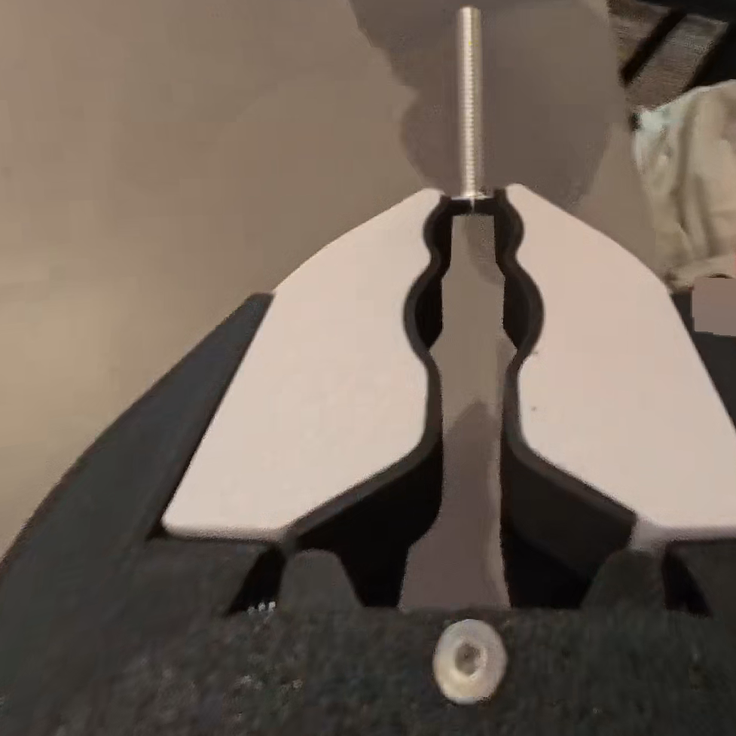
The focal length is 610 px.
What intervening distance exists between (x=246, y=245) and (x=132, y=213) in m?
0.04

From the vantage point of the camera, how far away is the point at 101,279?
0.23 metres

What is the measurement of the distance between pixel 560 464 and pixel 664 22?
0.93m

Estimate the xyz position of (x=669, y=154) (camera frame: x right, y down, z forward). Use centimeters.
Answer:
(24.4, -17.2, 43.4)

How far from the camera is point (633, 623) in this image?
5.4cm

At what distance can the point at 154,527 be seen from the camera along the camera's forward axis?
0.07 meters

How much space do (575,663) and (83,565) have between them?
0.156ft

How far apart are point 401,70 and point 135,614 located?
0.26 metres

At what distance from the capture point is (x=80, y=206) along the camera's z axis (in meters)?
0.23

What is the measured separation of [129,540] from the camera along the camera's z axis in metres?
0.07

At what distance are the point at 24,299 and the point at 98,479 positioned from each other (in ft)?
0.57

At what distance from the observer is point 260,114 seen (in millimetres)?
253

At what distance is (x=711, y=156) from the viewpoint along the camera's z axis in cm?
39.7

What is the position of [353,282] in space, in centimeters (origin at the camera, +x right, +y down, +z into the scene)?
(-0.2, -1.5, 9.9)

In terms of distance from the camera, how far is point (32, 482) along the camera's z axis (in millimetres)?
217

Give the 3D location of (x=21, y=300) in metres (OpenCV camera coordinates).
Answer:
(-0.112, -0.027, 0.227)

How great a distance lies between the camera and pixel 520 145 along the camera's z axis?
0.27 metres
